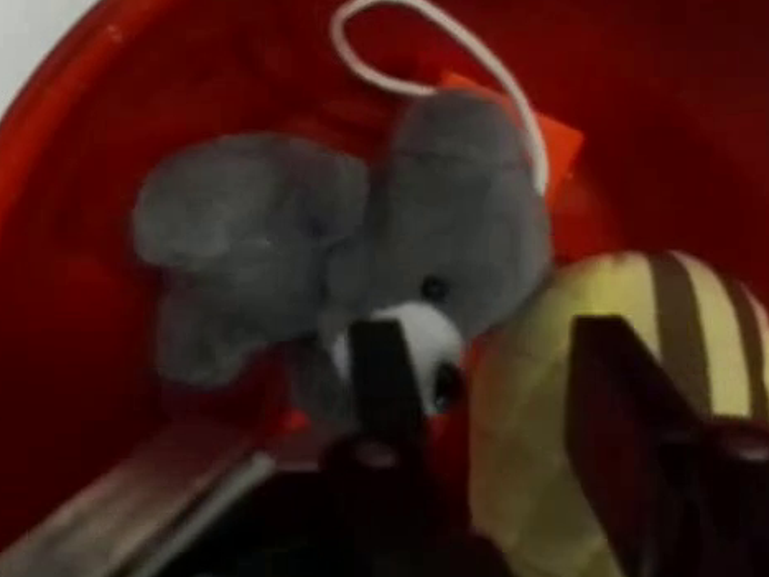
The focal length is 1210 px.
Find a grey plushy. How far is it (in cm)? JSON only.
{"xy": [287, 253], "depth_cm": 17.5}
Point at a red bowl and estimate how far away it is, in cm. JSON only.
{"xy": [690, 38], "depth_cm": 18.4}
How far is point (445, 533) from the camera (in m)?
0.106
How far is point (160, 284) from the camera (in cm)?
20.0
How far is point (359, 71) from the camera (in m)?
0.195
